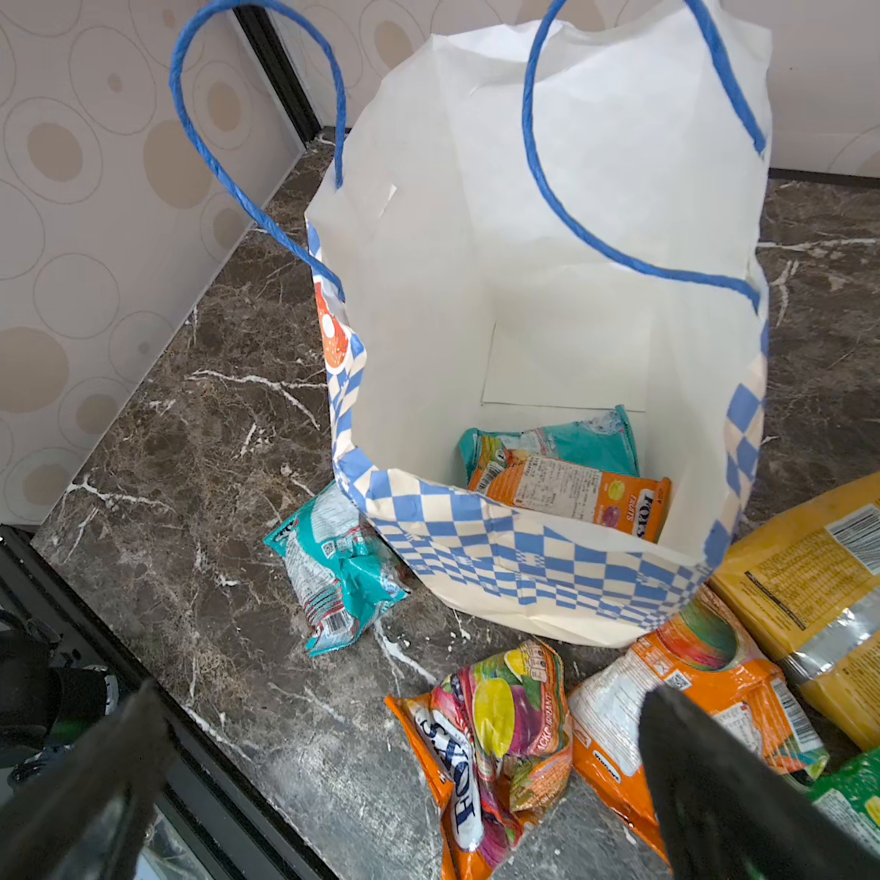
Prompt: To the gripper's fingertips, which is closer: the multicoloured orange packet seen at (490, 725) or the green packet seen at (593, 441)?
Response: multicoloured orange packet

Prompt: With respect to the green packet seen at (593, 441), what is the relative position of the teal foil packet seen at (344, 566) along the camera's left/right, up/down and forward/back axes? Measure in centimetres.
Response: left: 21.5, then down: 9.9, then back: 0.6

